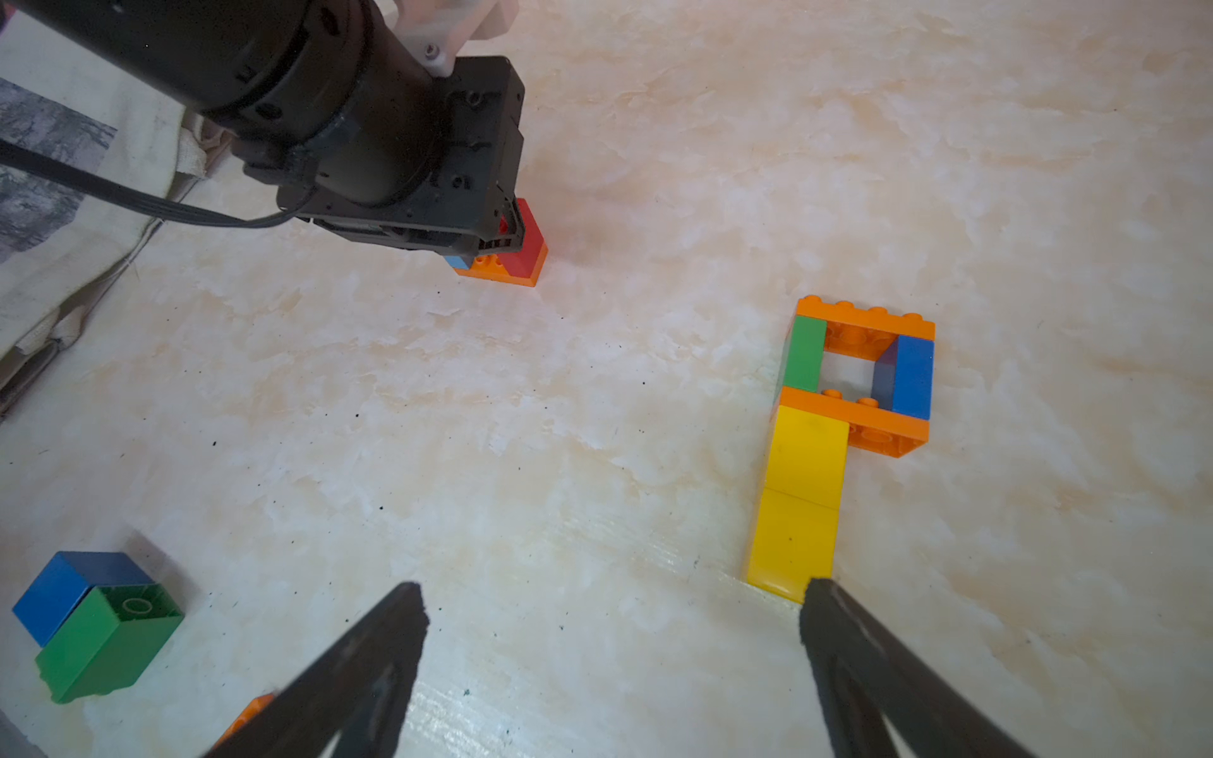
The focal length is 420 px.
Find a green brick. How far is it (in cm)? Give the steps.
Pixel: (806, 338)
Endpoints: (798, 389), (810, 318)
Size in the image = √((810 - 798)² + (389 - 318)²) = 72 px
Real size ≈ 3.7 cm
Distance from the camera = focal length · real size / size in the image = 420 · 3.7 / 72 = 21.6 cm
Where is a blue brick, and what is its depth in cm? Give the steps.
Pixel: (903, 374)
Endpoints: (900, 413), (906, 336)
Size in the image = √((906 - 900)² + (413 - 336)²) = 77 px
Real size ≈ 3.7 cm
Distance from the camera = focal length · real size / size in the image = 420 · 3.7 / 77 = 20.2 cm
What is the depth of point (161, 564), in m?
0.267
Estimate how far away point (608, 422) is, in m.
0.253
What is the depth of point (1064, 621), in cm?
18.2
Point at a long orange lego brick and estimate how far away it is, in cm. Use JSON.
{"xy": [861, 333], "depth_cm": 22.2}
